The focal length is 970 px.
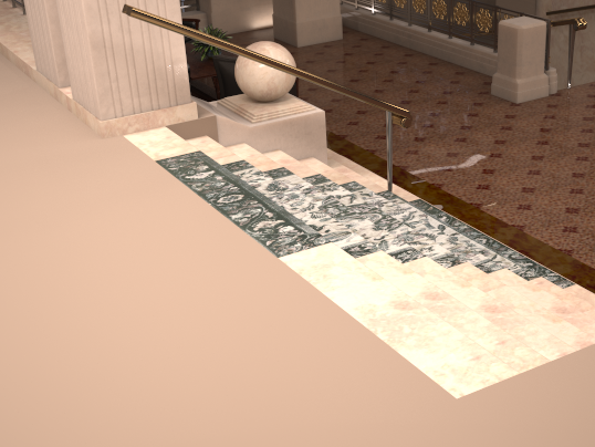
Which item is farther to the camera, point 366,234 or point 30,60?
point 30,60

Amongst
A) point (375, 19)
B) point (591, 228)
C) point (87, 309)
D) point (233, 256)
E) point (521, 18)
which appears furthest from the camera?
point (375, 19)

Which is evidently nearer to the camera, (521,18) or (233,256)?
(233,256)

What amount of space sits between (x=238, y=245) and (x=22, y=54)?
180 inches

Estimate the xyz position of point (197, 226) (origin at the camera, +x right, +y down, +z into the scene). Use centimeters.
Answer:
(-57, 2, 558)

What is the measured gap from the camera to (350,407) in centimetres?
386

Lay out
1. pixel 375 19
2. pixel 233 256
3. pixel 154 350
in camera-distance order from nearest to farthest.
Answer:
pixel 154 350 < pixel 233 256 < pixel 375 19

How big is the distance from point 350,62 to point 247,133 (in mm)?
4967

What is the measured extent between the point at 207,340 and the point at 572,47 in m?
7.46

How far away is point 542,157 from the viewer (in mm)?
8910

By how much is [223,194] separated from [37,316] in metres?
1.63

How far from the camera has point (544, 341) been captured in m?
4.71

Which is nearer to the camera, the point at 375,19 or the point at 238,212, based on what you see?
the point at 238,212

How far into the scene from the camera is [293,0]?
13.0 meters

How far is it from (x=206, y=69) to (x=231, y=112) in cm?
285

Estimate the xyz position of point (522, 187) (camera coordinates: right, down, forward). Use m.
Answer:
(1.93, -0.31, 8.30)

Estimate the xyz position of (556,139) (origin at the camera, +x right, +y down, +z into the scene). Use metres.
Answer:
(2.50, -0.80, 9.32)

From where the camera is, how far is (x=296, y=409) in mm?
3872

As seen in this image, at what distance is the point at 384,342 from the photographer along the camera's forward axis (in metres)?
4.30

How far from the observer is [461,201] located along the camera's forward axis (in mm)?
8102

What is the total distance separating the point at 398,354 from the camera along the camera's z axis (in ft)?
13.8

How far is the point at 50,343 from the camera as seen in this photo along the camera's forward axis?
4480mm

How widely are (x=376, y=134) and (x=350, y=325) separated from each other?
5521mm
